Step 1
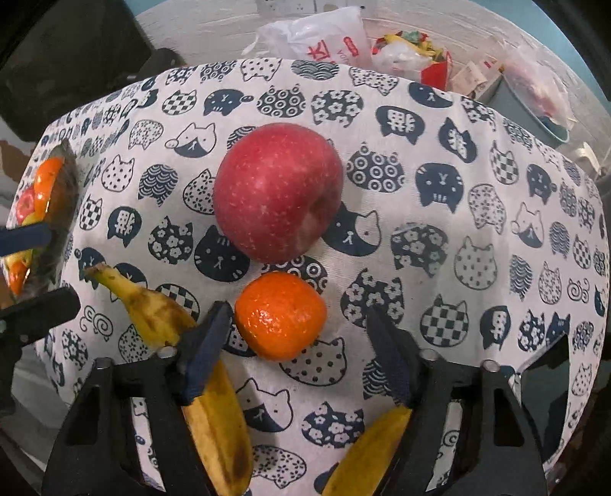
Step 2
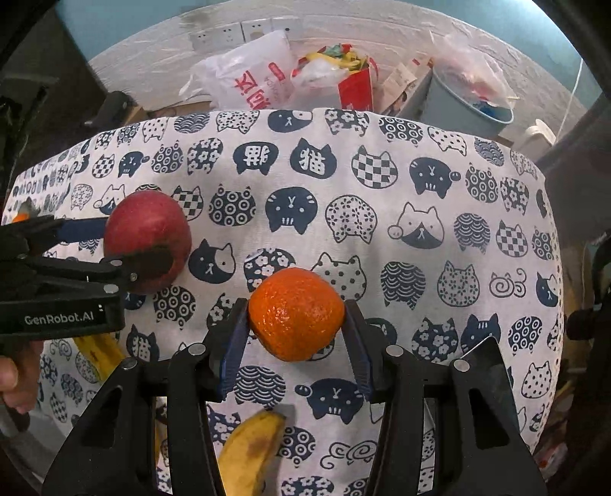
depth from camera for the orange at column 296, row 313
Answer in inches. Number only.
3.8
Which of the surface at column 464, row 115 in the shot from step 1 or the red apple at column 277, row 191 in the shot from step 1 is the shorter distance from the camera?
red apple at column 277, row 191 in the shot from step 1
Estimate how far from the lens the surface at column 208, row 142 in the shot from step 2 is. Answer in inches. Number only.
7.6
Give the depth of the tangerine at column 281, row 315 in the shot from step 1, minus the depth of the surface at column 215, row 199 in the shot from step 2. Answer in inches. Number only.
-3.2
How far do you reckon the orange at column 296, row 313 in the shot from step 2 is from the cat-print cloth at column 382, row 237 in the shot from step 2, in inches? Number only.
4.0
